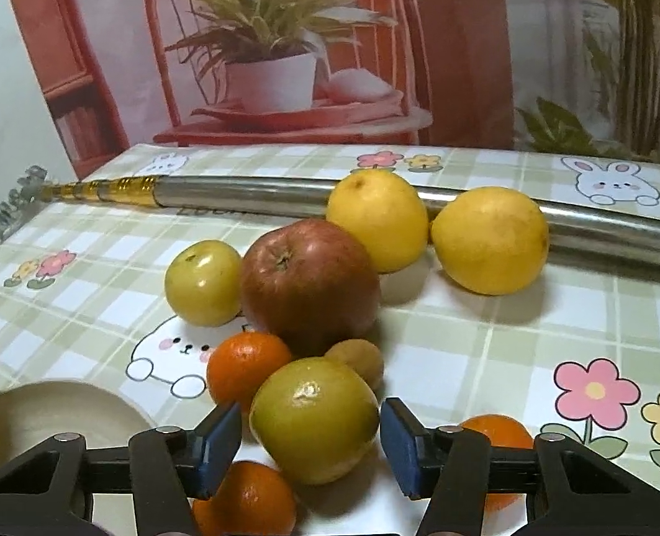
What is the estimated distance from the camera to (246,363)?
0.184m

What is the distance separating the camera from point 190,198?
379mm

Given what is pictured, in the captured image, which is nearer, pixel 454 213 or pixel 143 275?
pixel 454 213

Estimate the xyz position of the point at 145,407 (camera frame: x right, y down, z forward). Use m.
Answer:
(-0.094, 0.070, 0.217)

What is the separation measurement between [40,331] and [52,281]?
0.070 m

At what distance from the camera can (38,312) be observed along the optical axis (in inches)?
12.16

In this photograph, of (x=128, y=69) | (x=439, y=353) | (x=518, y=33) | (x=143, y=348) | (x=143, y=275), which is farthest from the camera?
(x=128, y=69)

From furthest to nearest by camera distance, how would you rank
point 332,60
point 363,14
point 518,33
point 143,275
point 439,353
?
point 332,60 > point 363,14 > point 518,33 > point 143,275 > point 439,353

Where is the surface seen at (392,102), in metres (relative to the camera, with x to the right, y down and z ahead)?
(0.087, -0.228, 0.608)

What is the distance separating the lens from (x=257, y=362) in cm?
18.4

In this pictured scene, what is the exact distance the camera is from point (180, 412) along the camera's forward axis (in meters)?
0.211

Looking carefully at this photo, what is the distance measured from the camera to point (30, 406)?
201 millimetres

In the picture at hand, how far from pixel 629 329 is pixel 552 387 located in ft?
0.195

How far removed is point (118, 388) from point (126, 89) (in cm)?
67.1

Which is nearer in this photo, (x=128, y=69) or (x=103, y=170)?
(x=103, y=170)

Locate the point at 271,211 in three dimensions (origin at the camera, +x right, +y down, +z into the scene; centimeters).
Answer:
(-4.4, -4.3, 34.5)

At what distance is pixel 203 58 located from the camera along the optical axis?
65.0cm

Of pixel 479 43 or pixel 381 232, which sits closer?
pixel 381 232

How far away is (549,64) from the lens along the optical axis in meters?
0.496

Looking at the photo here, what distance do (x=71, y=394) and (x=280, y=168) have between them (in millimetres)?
289

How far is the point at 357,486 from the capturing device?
0.544ft

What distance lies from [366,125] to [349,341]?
0.500 meters

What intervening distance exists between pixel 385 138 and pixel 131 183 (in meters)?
0.366
